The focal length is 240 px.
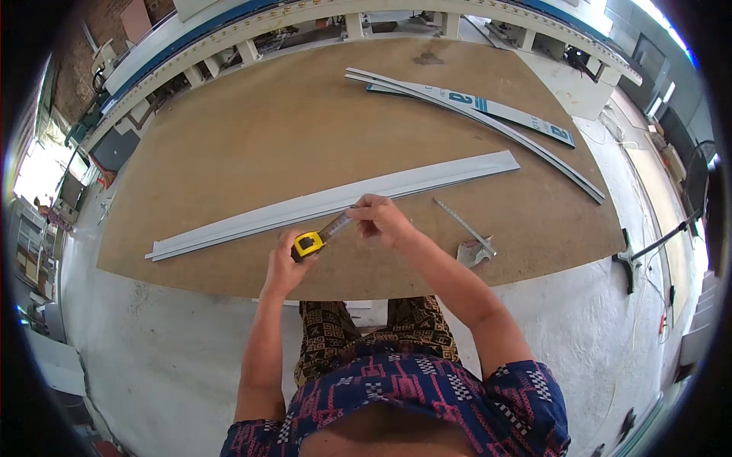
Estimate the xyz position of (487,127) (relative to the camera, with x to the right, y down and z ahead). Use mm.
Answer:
(390, -292, 653)

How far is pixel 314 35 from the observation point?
3.681 ft

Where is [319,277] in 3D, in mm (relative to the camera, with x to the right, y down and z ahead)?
(-108, 137, 512)

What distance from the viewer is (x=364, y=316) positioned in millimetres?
992

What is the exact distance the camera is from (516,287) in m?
1.016

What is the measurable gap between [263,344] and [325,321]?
235 mm

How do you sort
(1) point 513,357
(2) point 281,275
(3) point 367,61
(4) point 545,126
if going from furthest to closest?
(3) point 367,61 > (4) point 545,126 > (2) point 281,275 > (1) point 513,357

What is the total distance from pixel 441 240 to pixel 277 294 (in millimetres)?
363

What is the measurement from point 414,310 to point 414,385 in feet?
1.067

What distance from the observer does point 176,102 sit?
107.7cm

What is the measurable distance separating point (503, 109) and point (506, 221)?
0.449 meters

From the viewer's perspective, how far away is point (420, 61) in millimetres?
860

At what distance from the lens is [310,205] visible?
0.491 meters

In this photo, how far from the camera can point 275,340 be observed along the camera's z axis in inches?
13.55

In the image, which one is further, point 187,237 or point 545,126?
point 545,126

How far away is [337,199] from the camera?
19.42 inches

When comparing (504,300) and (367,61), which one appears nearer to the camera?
(367,61)

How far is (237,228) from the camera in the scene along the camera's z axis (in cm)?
49.7

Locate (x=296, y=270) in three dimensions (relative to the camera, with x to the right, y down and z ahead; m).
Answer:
(-0.129, 0.096, 0.401)

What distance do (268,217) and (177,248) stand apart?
0.323 metres

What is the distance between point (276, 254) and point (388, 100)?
2.007 feet

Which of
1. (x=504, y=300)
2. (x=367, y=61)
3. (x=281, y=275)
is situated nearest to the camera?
(x=281, y=275)
